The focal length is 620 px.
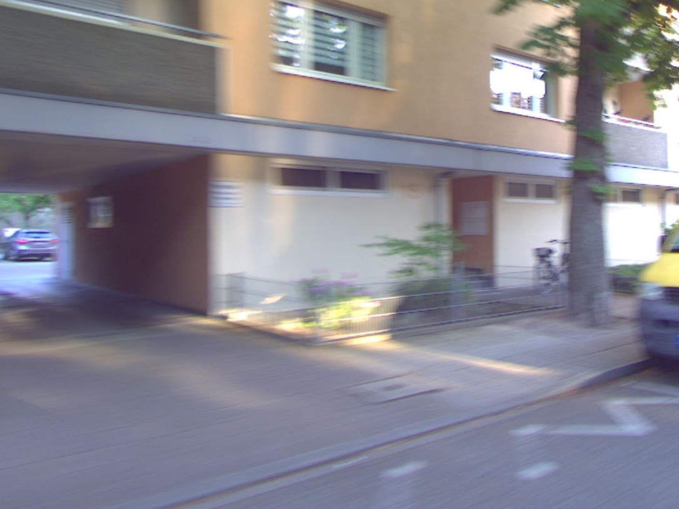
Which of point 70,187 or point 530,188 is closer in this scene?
point 530,188

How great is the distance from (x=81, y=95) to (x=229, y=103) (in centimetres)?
239

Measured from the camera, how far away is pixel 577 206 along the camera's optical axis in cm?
904

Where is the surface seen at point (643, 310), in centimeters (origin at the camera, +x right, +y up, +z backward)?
(313, -56, -617)

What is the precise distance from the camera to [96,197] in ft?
51.9

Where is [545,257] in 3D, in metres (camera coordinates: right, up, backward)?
(4.27, -0.08, -12.52)

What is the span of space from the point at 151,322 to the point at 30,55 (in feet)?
12.3

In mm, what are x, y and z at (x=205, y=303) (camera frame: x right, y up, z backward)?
(-2131, -744, -10239)

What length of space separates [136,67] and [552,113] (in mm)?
10086

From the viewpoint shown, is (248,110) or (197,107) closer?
(197,107)

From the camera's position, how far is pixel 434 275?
33.7ft

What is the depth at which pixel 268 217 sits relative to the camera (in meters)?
10.3

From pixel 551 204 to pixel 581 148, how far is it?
18.4 ft

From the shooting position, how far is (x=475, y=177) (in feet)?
45.7

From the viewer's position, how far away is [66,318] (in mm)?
9959

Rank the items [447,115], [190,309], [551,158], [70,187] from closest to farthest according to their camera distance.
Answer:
[190,309] → [447,115] → [551,158] → [70,187]

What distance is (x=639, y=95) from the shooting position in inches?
692

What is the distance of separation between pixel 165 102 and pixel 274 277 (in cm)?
284

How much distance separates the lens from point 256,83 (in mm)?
10016

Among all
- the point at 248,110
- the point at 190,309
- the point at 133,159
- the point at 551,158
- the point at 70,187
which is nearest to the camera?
the point at 248,110

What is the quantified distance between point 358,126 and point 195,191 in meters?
3.04

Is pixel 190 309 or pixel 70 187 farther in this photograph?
pixel 70 187

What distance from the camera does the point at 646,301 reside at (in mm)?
6213
